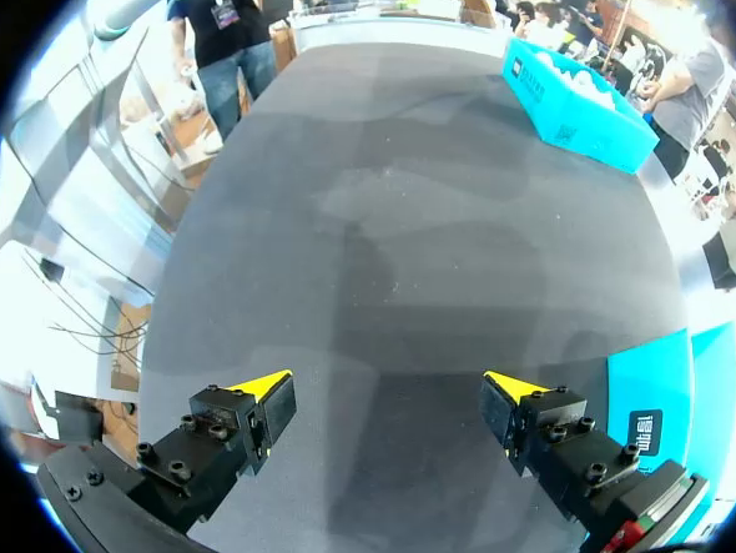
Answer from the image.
Input: Can you tell if the spot at pixel (443, 89) is more than 99 cm away from the camera? True or false?
Output: False
Input: Can you tell if the spot at pixel (262, 192) is more than 20 cm away from the camera? True or false?
Output: True
Input: Can you tell if the spot at pixel (275, 194) is more than 70 cm away from the camera? True or false?
Output: False
Input: Can you tell if the spot at pixel (508, 278) is more than 40 cm away from the camera? True or false?
Output: False
Input: Can you tell if the spot at pixel (261, 150) is more than 72 cm away from the camera? True or false?
Output: False
Input: Can you tell if the spot at pixel (220, 165) is more than 20 cm away from the camera? True or false?
Output: True
Input: What's the distance to the spot at pixel (191, 189) from the camera position, in centimetres? Leave out the unit.
Output: 110.9
Input: I'd like to know the distance between the spot at pixel (275, 194) and the spot at pixel (443, 89). Use centimetres. Leave out the unit.
Output: 44.4
